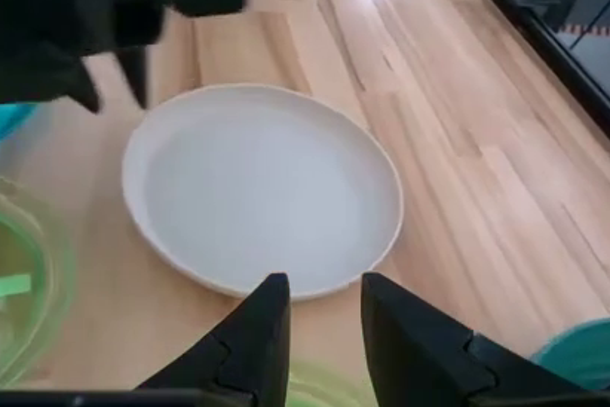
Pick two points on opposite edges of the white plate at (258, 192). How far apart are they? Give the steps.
True span ~ 18.7 cm
Edges: (122, 181), (403, 202)
Span in pixels = sqrt((403 - 122)**2 + (202 - 181)**2) = 282 px
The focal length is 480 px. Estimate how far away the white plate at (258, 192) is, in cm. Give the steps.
Distance = focal length * true span / span in pixels = 480 * 18.7 / 282 = 31.8 cm
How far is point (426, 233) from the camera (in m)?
0.34
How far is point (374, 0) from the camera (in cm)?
55.9
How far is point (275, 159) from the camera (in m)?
0.36
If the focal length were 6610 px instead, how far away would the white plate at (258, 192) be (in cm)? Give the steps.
Distance = focal length * true span / span in pixels = 6610 * 18.7 / 282 = 438.3 cm
